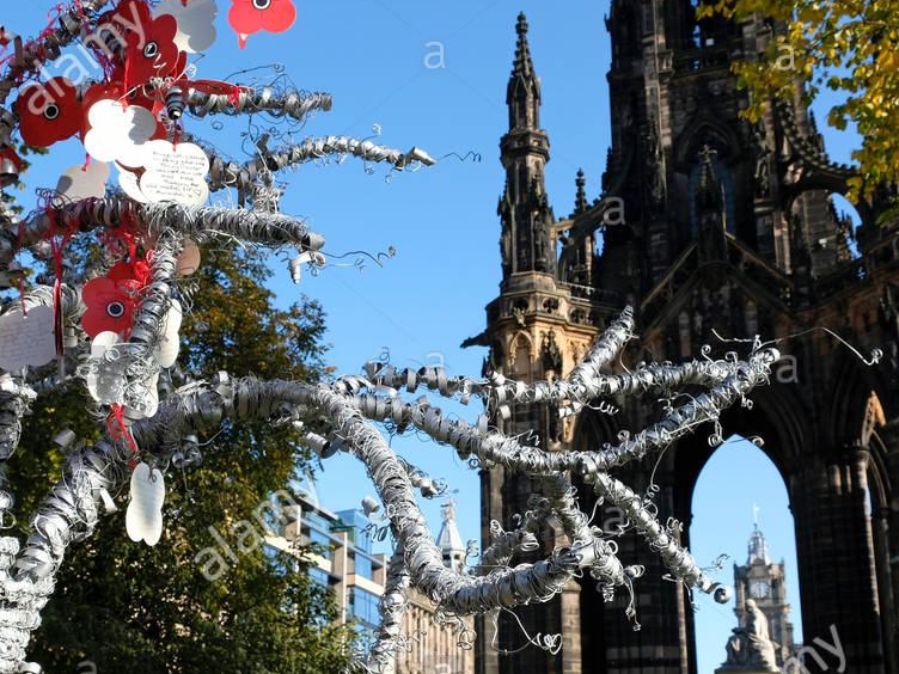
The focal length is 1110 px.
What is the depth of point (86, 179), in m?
4.379
